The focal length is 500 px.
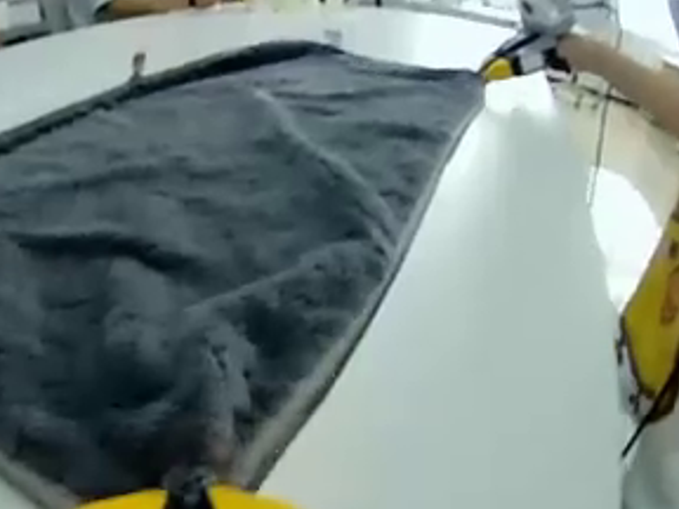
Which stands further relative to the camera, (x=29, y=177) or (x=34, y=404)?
(x=29, y=177)

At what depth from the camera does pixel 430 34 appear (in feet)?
3.860

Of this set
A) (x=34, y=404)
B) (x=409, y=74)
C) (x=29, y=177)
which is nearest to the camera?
(x=34, y=404)

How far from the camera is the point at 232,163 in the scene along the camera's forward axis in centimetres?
31.5

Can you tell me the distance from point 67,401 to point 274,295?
94mm

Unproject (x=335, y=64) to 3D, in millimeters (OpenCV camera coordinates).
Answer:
(5, -252, 635)

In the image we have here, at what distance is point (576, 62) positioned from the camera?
2.061 ft

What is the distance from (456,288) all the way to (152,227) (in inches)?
6.09

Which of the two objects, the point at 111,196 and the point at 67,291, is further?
the point at 111,196

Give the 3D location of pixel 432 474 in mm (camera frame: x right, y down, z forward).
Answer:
(33, 69, 147)

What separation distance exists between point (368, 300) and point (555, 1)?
62.2 centimetres

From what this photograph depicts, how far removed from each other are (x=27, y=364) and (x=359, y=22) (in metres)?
1.289

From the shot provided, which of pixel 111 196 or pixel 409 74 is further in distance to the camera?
pixel 409 74

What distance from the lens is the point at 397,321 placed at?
0.210 metres

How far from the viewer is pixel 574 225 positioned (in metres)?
0.314

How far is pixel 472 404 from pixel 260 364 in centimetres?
8.1

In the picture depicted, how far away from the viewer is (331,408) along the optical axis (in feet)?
0.544

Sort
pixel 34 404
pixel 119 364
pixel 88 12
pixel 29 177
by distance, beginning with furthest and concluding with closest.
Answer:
1. pixel 88 12
2. pixel 29 177
3. pixel 119 364
4. pixel 34 404

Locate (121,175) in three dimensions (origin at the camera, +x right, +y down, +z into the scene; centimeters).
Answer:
(-13.7, -5.2, 29.2)

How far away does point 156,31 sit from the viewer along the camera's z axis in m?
0.977

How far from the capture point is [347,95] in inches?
19.25

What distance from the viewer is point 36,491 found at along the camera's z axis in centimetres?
11.4

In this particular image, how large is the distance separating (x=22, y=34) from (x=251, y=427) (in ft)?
8.381
